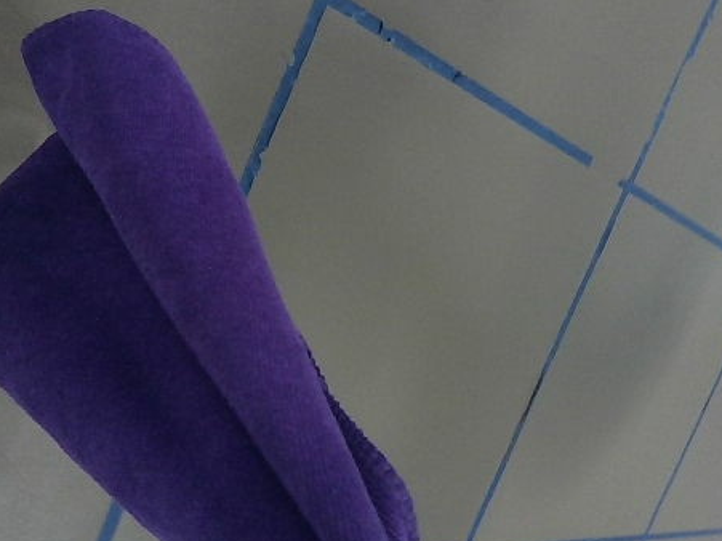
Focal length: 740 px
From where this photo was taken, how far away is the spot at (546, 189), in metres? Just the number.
0.620
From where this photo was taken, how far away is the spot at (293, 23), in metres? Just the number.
0.424
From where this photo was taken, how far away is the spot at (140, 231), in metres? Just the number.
0.201
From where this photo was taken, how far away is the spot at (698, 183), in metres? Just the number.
0.778
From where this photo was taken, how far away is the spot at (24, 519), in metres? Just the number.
0.411
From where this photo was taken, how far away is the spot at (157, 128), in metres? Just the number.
0.208
